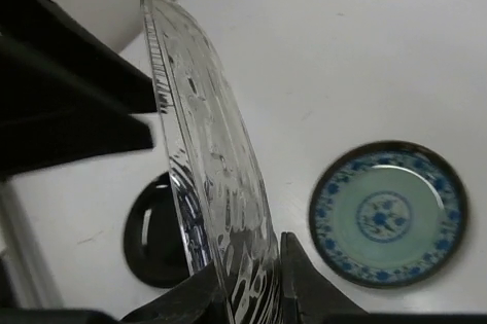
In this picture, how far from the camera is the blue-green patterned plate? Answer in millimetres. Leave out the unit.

396

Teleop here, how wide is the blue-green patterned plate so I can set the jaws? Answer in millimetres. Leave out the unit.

148

